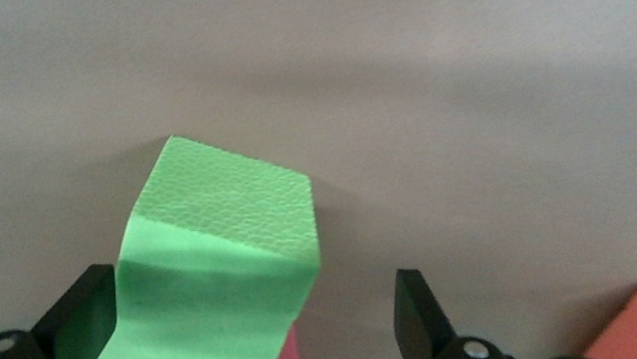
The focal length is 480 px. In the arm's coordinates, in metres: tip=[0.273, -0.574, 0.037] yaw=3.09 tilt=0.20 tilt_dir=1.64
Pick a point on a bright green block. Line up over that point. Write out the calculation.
Bright green block: pixel (221, 255)
Where the gripper would land: (256, 292)
Gap right in the picture ~ -0.008 m
Gap up in the picture ~ 0.027 m
Picture right, in the arm's axes = (cos(yaw), sin(yaw)) = (cos(3.09), sin(3.09)) = (-0.999, 0.052)
Picture up, in the arm's axes = (-sin(yaw), cos(yaw)) = (-0.052, -0.999)
Move = gap right * picture right + gap up * picture up = -0.008 * (-0.999, 0.052) + 0.027 * (-0.052, -0.999) = (0.007, -0.027) m
New position = tip + move = (0.273, -0.574) + (0.007, -0.027) = (0.280, -0.601) m
Length of the move = sqrt(0.007**2 + (-0.027)**2) = 0.028 m
Lined up before the move (within 0.02 m)? 0.028 >= 0.02, so no
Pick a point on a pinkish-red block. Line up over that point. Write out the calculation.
Pinkish-red block: pixel (635, 346)
Where the gripper would land: (256, 292)
Gap right in the picture ~ 0.170 m
Gap up in the picture ~ -0.062 m
Picture right, in the arm's axes = (cos(yaw), sin(yaw)) = (cos(3.09), sin(3.09)) = (-0.999, 0.052)
Picture up, in the arm's axes = (-sin(yaw), cos(yaw)) = (-0.052, -0.999)
Move = gap right * picture right + gap up * picture up = 0.170 * (-0.999, 0.052) + (-0.062) * (-0.052, -0.999) = (-0.167, 0.071) m
New position = tip + move = (0.273, -0.574) + (-0.167, 0.071) = (0.106, -0.503) m
Length of the move = sqrt((-0.167)**2 + 0.071**2) = 0.181 m
Lined up before the move (within 0.02 m)? 0.181 >= 0.02, so no
